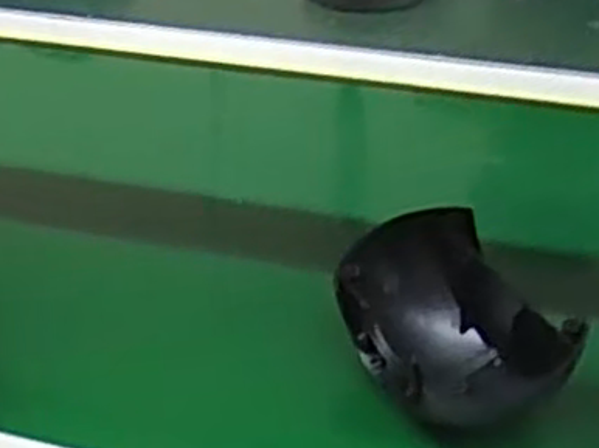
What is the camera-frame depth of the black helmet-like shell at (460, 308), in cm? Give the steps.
Edge pixels: (360, 237), (534, 411)
Real size parallel to the image plane ≈ 13.0 cm
Apparent size = sqrt((534 - 360)^2 + (411 - 237)^2) = 246 px
Focal length ≈ 1040 px
Distance from the camera = focal length * real size / apparent size = 1040 * 13.0 / 246 = 55.0 cm
